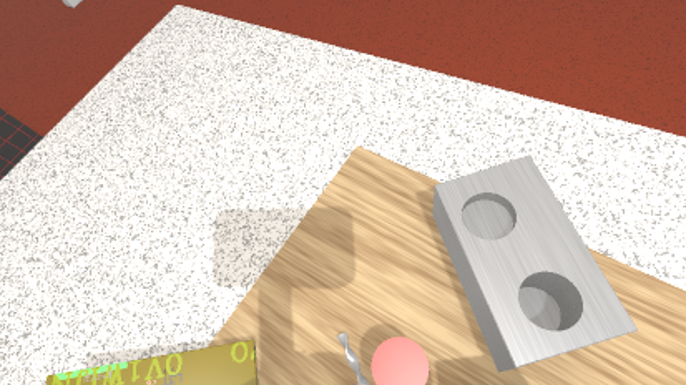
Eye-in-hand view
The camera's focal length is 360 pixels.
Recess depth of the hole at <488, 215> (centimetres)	0.8
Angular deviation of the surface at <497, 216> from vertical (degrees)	89
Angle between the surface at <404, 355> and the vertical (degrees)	90
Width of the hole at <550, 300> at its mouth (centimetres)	2.7
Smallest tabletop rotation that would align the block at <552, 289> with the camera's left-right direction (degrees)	76
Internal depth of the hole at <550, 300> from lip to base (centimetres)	2.8
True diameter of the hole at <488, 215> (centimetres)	2.7
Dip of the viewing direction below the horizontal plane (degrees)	58
